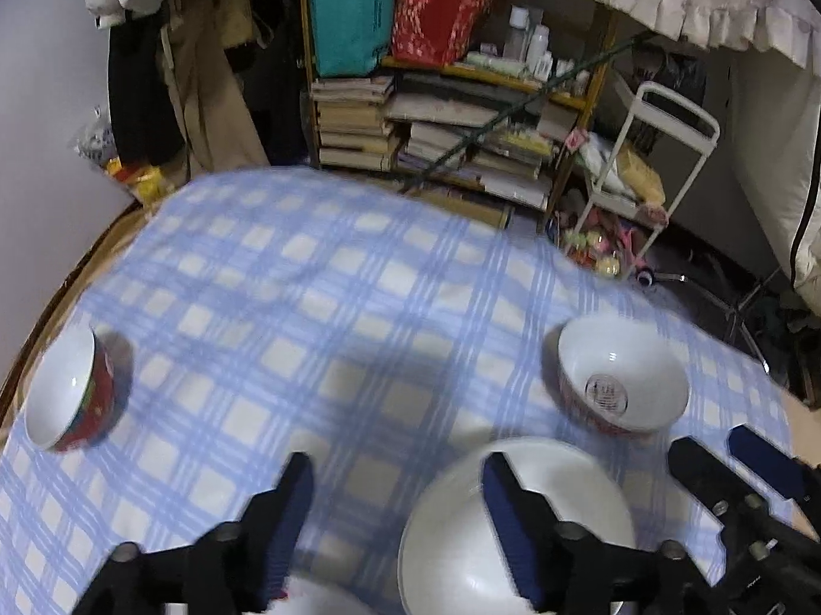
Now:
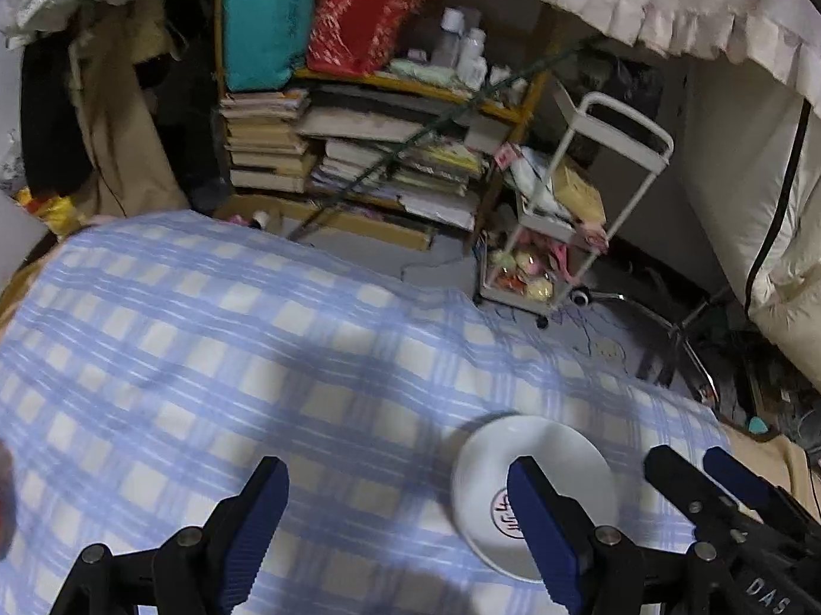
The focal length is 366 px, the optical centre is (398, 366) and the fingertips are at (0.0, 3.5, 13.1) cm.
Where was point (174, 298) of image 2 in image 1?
[308, 222]
